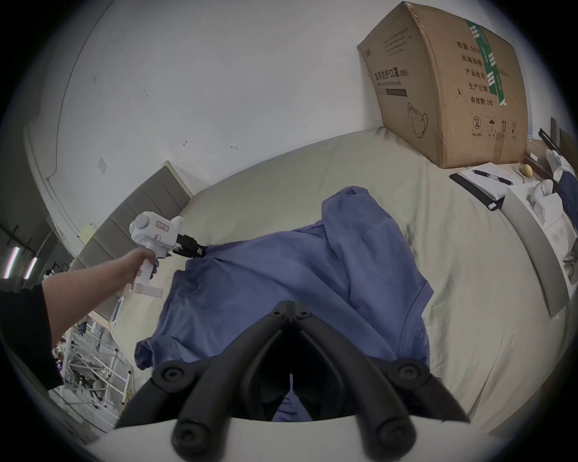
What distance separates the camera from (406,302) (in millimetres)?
183

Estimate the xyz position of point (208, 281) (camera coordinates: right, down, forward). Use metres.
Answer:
(-0.200, 0.124, 0.385)

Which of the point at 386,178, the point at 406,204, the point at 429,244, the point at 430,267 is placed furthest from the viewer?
the point at 386,178

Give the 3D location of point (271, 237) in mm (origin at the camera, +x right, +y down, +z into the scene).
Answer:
(-37, 13, 360)

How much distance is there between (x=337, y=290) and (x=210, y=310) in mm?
265

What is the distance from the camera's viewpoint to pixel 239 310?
0.295m

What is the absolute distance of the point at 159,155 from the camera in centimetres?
107.0

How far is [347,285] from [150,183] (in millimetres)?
1348

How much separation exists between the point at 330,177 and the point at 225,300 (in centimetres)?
45.9

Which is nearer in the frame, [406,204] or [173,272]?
[406,204]

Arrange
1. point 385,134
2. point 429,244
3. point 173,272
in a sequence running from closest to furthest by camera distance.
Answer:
point 429,244 → point 173,272 → point 385,134

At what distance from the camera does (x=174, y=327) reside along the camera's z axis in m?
0.316

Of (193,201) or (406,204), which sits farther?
(193,201)

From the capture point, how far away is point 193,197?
3.972ft

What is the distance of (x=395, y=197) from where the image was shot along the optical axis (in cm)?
34.5

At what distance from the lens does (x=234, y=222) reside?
0.565m

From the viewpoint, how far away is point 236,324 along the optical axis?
10.71 inches

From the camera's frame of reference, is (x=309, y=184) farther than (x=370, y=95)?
No

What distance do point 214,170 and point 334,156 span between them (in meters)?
0.899

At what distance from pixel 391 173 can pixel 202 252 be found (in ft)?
1.953

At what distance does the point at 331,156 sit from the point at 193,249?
61.4 cm

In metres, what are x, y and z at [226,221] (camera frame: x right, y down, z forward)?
(-0.227, -0.035, 0.596)

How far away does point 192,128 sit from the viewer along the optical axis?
918mm
